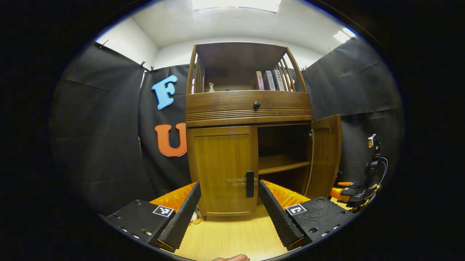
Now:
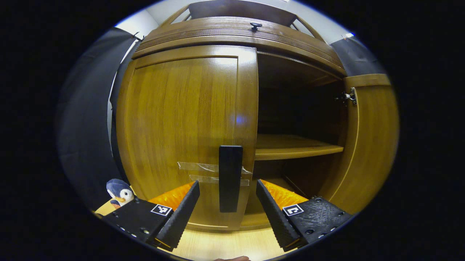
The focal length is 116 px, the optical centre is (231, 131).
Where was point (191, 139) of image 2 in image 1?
[233, 170]
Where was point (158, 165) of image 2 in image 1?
[217, 182]
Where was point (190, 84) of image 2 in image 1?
[230, 148]
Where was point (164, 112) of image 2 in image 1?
[220, 160]
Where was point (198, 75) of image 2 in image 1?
[233, 144]
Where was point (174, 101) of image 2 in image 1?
[224, 156]
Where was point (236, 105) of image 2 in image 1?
[250, 155]
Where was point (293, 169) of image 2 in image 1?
[287, 176]
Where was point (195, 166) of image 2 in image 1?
[235, 180]
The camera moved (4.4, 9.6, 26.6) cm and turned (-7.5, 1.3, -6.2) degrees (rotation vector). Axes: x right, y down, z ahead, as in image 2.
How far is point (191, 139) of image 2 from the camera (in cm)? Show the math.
Same point in image 1: (233, 170)
Lens distortion: too large to triangulate
Estimated depth ≈ 16.9 cm
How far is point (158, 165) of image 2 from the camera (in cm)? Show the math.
Same point in image 1: (217, 182)
Lens distortion: too large to triangulate
Estimated depth ≈ 17.3 cm
